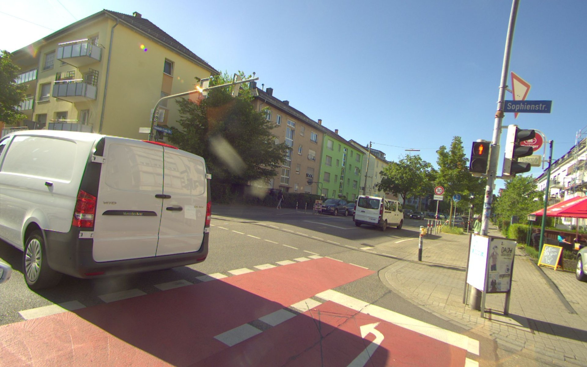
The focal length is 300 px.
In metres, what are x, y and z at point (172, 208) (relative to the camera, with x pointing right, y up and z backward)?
(-1.48, -0.20, -3.67)

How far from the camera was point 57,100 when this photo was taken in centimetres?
2556

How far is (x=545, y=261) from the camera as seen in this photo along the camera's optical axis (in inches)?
436

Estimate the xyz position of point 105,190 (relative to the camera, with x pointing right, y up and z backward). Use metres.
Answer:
(-1.92, 0.02, -3.07)

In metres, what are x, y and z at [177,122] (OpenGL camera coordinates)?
(-8.60, 4.91, -22.08)

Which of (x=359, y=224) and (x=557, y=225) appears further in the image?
(x=557, y=225)

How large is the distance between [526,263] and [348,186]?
162ft

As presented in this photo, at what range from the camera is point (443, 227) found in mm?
24387

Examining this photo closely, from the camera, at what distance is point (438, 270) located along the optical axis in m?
8.43

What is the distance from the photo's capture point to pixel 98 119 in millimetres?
21691

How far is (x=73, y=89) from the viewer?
21406 mm

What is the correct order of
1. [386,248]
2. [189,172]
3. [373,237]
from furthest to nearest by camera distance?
[373,237] > [386,248] > [189,172]

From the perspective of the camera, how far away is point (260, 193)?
92.2 ft

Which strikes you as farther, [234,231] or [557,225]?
[557,225]

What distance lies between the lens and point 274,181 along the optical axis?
132ft

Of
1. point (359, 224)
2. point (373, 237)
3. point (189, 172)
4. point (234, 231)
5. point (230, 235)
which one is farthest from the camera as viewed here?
point (359, 224)

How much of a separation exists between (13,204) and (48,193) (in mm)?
947

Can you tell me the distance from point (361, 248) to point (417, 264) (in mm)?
2343

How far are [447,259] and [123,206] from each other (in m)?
10.4

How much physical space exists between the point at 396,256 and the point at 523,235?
1122 cm

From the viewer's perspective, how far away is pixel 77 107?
76.5 feet

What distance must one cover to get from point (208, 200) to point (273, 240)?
536cm
